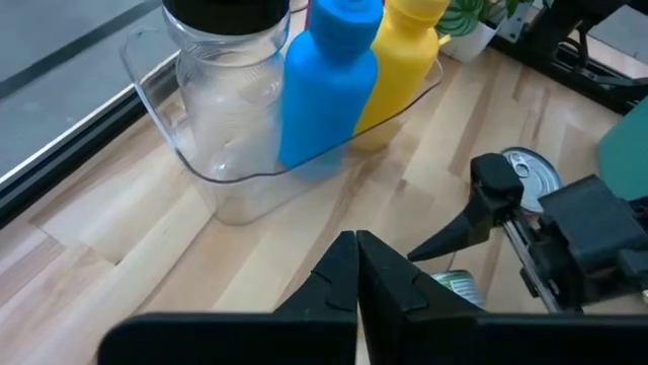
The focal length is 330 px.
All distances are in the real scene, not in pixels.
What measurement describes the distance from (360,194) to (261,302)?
0.148 metres

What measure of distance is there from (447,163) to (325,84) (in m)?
0.221

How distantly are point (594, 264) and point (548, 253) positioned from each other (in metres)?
0.051

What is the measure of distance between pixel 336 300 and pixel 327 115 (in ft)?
0.688

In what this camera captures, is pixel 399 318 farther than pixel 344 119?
No

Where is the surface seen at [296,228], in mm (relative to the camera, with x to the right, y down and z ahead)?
(-30, 42, 320)

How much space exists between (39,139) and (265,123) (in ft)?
4.475

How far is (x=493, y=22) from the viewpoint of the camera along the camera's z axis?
17.67 inches

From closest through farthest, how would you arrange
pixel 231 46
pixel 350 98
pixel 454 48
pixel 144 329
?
pixel 144 329
pixel 231 46
pixel 350 98
pixel 454 48

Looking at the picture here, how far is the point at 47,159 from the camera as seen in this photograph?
0.945ft

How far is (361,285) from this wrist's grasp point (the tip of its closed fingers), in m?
0.024

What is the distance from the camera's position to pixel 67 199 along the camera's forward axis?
0.291m

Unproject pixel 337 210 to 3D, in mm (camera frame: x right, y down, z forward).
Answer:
(11, 25, 339)

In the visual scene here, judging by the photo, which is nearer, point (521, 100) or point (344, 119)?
point (344, 119)

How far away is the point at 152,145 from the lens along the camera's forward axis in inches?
13.08

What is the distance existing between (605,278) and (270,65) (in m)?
0.232

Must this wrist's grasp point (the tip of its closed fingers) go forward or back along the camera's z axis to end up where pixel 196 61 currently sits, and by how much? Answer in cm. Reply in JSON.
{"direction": "forward", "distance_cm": 7.1}

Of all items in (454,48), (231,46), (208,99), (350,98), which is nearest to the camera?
(231,46)

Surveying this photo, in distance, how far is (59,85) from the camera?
4.226ft

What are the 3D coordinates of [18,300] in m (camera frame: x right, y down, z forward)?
(-0.237, 0.088, 0.250)

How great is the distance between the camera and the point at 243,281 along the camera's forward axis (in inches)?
11.34

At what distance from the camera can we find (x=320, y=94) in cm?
24.2

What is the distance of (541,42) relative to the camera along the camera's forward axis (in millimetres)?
495

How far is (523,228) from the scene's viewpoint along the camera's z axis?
0.238m

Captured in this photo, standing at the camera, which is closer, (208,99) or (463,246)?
(208,99)

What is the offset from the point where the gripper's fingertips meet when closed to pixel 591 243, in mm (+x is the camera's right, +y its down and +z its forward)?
(129, 11, 60)

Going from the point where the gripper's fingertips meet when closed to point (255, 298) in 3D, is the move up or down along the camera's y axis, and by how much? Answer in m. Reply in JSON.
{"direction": "down", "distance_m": 0.079}
